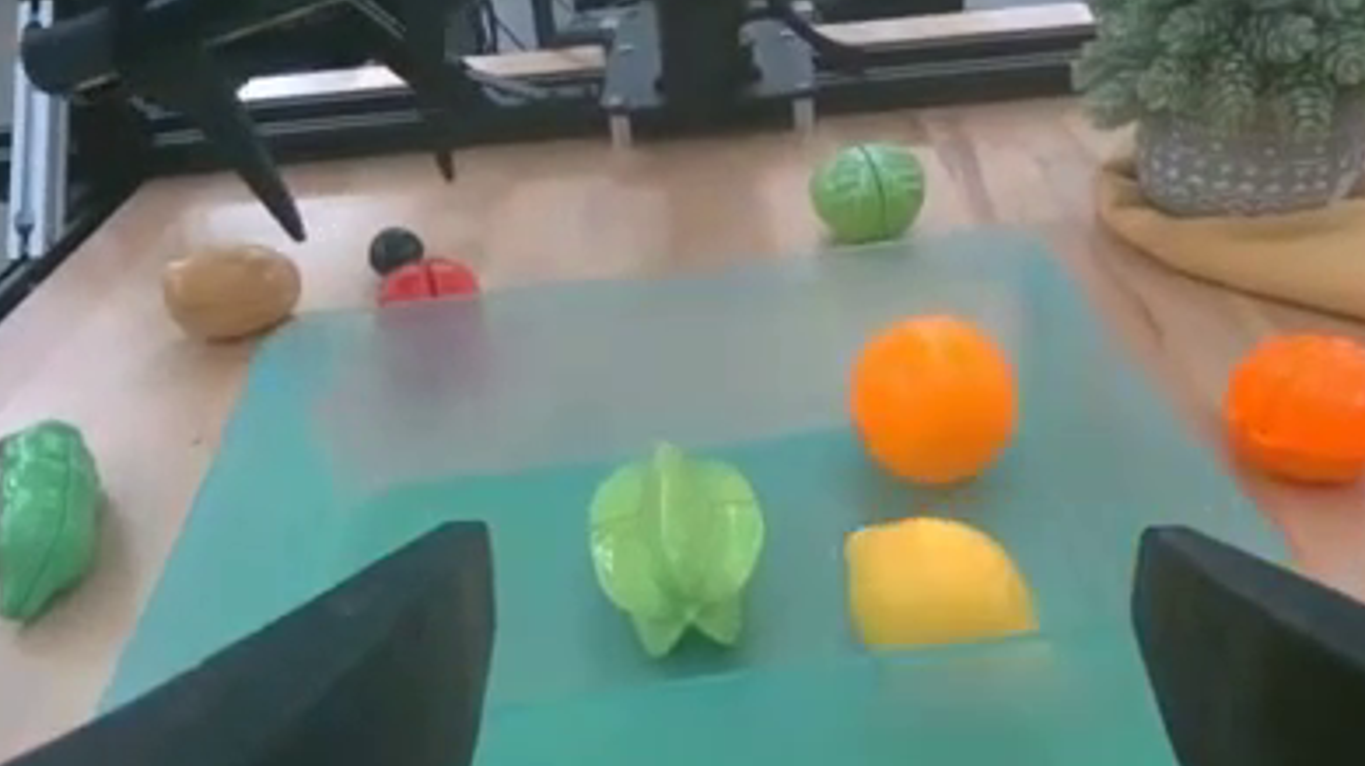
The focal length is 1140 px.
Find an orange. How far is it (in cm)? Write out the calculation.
Pixel: (929, 376)
Edges: (932, 316), (932, 484)
Apparent span = 484 - 316 = 168 px
Real span: about 5.3 cm
Depth = focal length * real span / apparent span = 1140 * 5.3 / 168 = 36.0 cm
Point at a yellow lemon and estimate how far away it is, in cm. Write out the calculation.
Pixel: (939, 592)
Edges: (847, 593), (1017, 569)
Apparent span = sqrt((1017 - 847)^2 + (593 - 569)^2) = 172 px
Real span: about 4.5 cm
Depth = focal length * real span / apparent span = 1140 * 4.5 / 172 = 29.8 cm
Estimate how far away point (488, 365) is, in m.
0.381
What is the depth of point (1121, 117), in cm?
46.8
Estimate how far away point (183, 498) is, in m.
0.409
